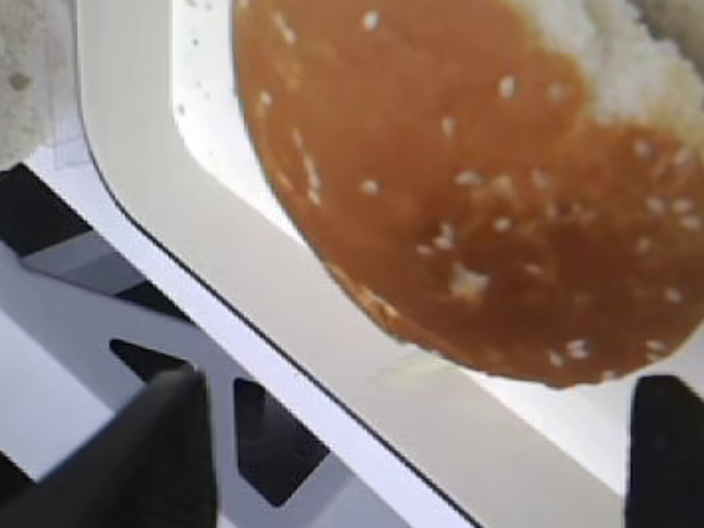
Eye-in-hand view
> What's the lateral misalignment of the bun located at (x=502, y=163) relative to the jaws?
Right 1.1 centimeters
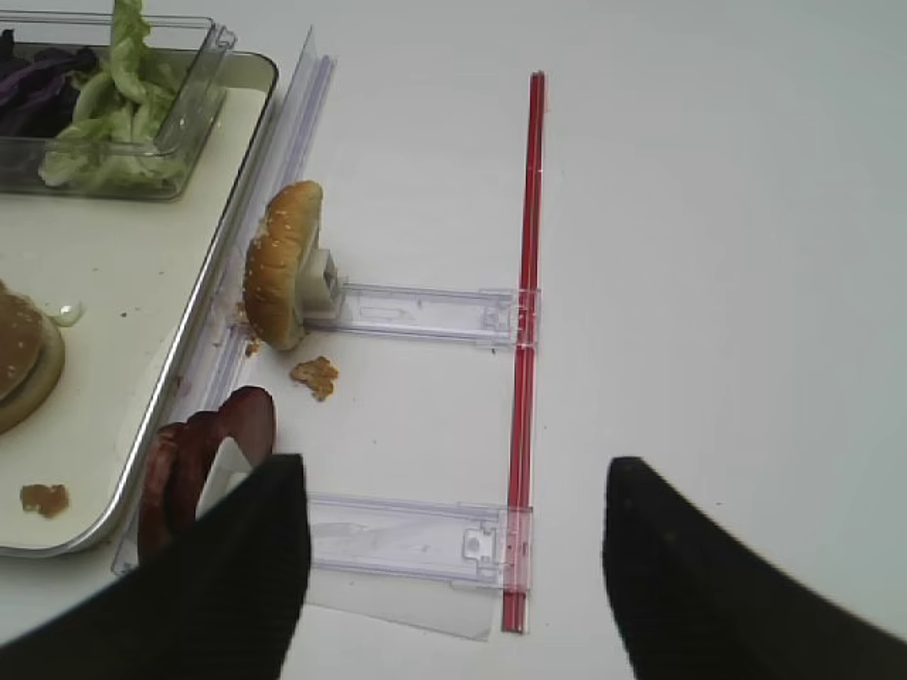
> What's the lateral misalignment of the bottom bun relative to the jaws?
Left 21.8 centimeters
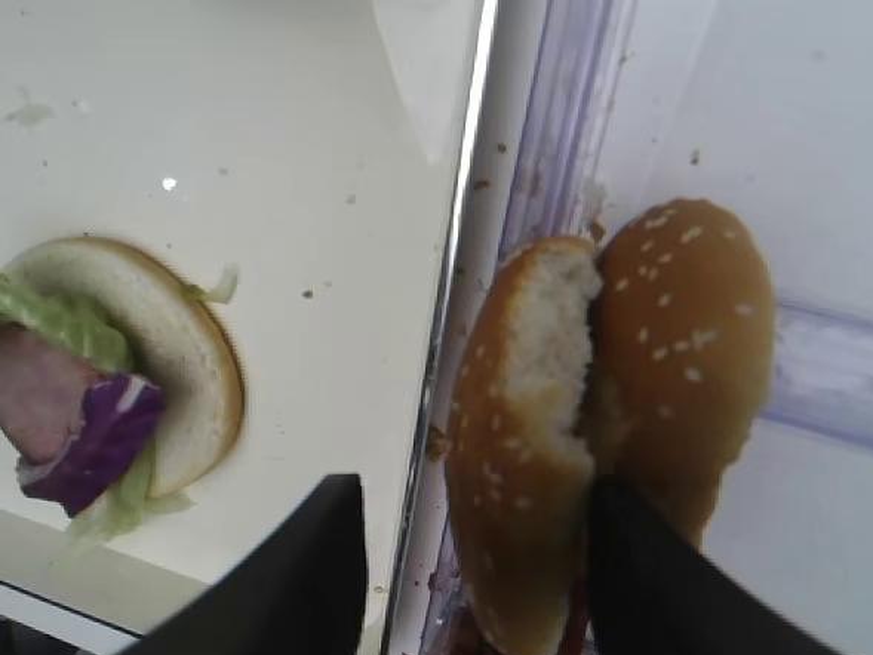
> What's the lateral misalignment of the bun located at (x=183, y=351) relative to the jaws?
Left 9.1 centimeters
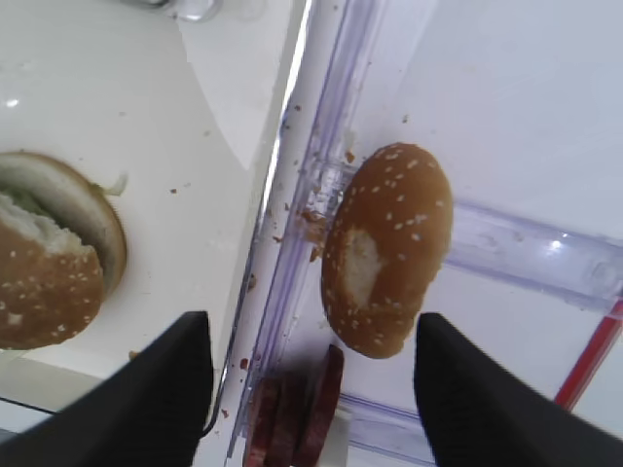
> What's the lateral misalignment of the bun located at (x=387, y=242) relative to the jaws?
Right 2.5 centimeters
